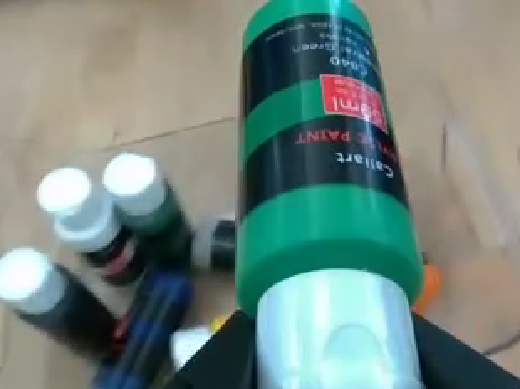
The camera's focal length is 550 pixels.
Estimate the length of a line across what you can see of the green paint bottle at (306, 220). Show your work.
Real span ≈ 3.1 cm
Opposite edges: (240, 223), (411, 217)
Apparent span = √((411 - 240)² + (223 - 217)²) = 171 px
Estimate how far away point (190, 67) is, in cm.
44.9
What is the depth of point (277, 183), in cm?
9.9
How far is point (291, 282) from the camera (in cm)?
8.9
